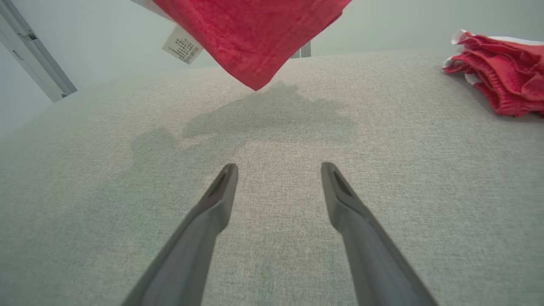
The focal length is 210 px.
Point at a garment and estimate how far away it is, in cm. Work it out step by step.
Position in the image: (501, 64)
Opposite edges: (491, 105), (501, 37)
Size in pixels = sqrt((501 - 491)^2 + (105 - 37)^2) = 69 px
Physical size: about 7.2 cm
Distance from the camera = focal length * physical size / size in pixels = 210 * 7.2 / 69 = 21.9 cm
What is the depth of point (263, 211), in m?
0.178
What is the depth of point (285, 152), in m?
0.216
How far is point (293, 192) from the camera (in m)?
0.185
